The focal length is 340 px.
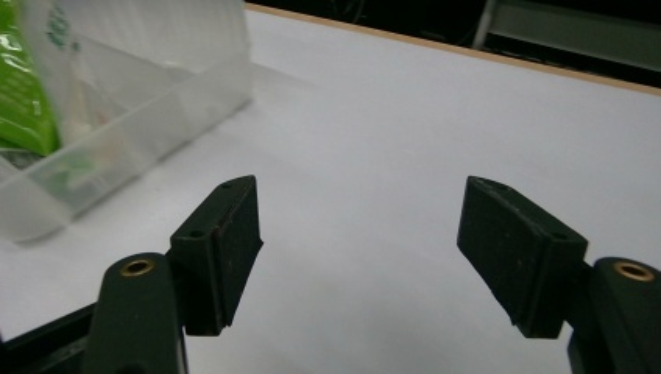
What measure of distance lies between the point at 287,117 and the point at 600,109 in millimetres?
290

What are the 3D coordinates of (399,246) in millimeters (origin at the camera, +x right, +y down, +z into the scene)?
(43, 37, 209)

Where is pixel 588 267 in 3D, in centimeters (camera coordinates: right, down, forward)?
(5.2, 1.6, 6.8)

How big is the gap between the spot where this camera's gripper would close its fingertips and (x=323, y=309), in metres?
0.092

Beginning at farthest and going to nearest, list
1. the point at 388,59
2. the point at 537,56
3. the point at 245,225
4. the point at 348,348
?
the point at 537,56
the point at 388,59
the point at 348,348
the point at 245,225

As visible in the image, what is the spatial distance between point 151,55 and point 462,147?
0.317 meters

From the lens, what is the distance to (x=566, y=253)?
0.067m

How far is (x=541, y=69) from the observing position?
14.41 inches

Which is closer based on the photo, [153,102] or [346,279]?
[346,279]

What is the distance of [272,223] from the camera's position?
22.1cm

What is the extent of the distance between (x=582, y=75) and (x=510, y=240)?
383 mm

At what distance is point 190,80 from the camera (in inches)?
9.69

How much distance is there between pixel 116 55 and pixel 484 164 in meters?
0.293

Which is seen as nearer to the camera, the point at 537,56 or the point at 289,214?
the point at 289,214

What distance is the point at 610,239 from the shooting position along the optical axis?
0.212 m

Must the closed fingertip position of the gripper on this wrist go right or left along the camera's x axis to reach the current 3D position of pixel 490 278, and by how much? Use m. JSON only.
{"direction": "right", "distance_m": 0.032}

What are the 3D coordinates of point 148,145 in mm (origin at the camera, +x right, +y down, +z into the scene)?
(-131, -30, 244)

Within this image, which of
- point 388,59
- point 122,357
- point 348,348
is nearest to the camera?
point 122,357

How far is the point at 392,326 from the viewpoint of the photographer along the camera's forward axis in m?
0.175

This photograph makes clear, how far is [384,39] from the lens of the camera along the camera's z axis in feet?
1.372

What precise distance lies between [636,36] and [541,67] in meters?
1.408

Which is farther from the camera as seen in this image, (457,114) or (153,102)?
(457,114)

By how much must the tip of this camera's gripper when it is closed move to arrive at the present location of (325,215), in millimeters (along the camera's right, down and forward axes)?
(-12, 13, 113)

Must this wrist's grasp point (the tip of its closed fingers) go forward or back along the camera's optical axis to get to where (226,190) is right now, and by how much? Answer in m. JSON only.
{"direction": "back", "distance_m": 0.022}

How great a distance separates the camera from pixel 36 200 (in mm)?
194

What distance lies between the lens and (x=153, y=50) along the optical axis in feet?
1.133

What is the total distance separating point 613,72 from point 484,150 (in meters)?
1.685
